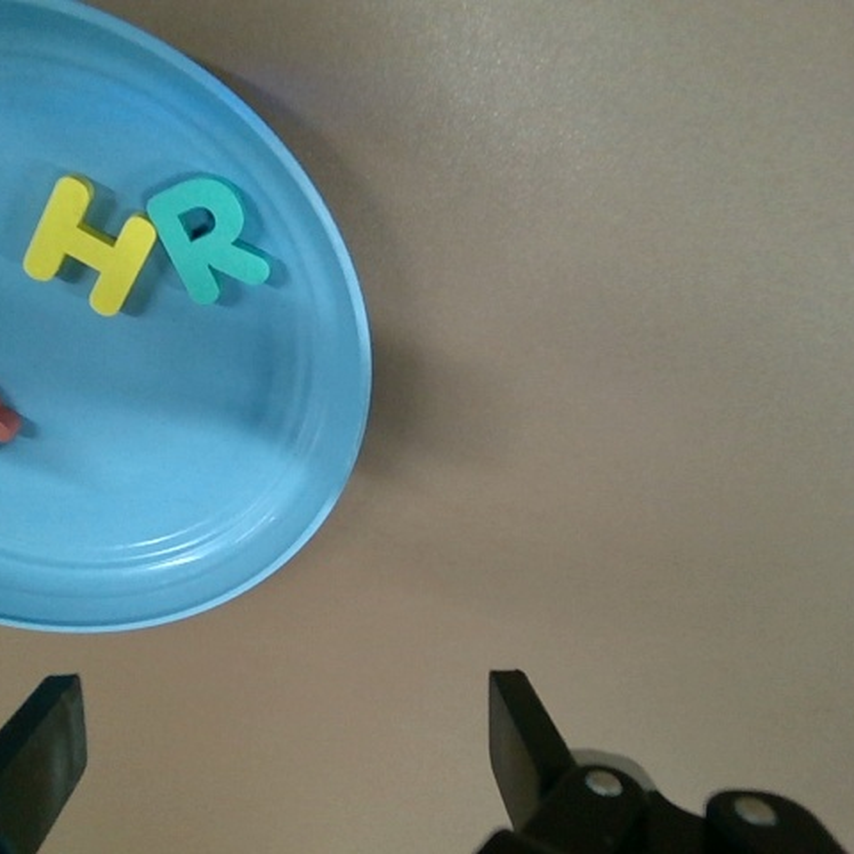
Q: My fingers need to get to the blue plate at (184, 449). Left or right, up or down, forward or back, by how much each in centimeters? Digits only. Positive means right and down and forward.
A: (-3.9, -4.5, 7.6)
Q: left or right of the jaws: the yellow letter
A: left
Q: Quick check: fingertips to the yellow letter, along the approach axis, how far in centimeters? Digits only.
A: 4.1
